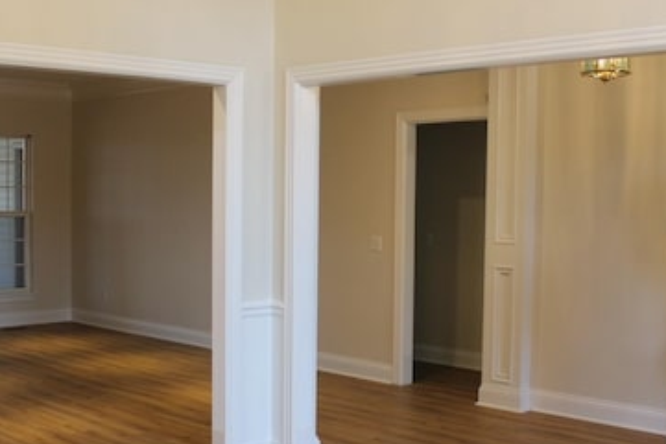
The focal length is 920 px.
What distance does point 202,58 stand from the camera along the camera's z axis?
4779mm

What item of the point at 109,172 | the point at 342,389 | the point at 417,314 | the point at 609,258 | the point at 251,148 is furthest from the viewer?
the point at 109,172

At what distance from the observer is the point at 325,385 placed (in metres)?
7.25

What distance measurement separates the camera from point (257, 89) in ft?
16.4

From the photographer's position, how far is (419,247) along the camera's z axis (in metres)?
8.65

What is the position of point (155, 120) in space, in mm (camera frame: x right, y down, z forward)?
(-1879, -1075, 9860)

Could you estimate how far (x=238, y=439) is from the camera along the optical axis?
4.96 metres

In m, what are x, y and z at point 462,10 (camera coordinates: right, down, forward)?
(0.58, -0.96, 4.18)

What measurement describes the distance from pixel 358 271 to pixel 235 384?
2.85 meters

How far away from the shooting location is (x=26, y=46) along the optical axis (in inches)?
163

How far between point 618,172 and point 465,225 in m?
2.55

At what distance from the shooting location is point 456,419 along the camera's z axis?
620 cm

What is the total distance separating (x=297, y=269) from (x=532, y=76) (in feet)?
7.67

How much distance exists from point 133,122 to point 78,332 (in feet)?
7.84

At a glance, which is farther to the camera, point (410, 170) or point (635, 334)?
point (410, 170)

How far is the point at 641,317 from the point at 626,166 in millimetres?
971

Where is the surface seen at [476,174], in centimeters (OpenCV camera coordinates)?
(130, -43, 832)

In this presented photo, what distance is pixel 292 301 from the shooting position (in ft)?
16.4

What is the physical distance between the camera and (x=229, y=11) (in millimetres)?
4892

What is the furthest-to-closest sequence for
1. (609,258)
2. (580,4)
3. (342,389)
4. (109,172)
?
(109,172)
(342,389)
(609,258)
(580,4)

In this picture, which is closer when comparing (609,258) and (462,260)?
(609,258)

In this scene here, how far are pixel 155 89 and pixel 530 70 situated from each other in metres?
4.91

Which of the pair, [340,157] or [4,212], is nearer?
[340,157]
